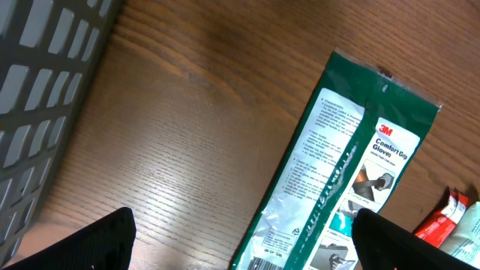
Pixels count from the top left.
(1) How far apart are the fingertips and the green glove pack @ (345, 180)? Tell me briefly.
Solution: 0.197 m, roughly.
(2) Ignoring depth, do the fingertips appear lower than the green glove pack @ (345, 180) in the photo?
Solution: Yes.
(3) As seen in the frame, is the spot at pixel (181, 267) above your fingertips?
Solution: No.
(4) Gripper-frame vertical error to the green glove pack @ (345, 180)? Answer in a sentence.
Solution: The gripper should go 0.084 m down.
